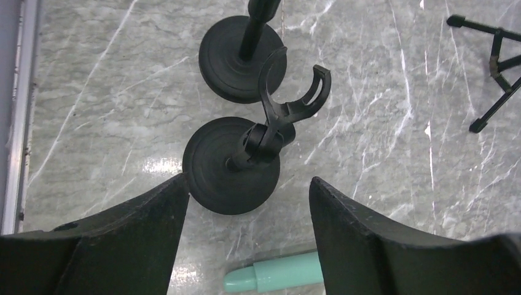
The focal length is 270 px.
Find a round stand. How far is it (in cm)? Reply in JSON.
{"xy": [230, 193], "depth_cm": 30.3}
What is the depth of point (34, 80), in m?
0.289
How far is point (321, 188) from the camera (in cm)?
12.3
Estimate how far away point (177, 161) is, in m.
0.311
